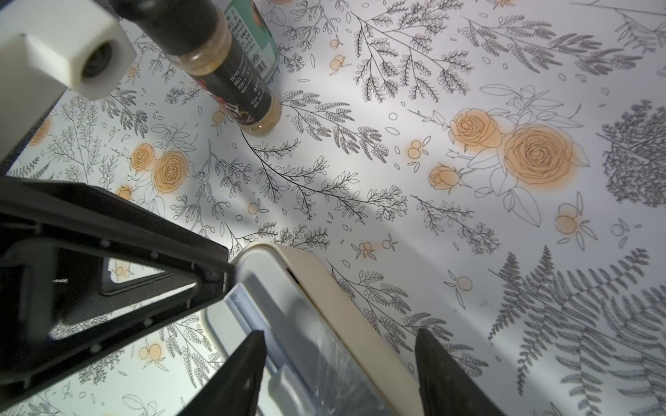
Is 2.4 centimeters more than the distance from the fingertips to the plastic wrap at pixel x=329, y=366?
Yes

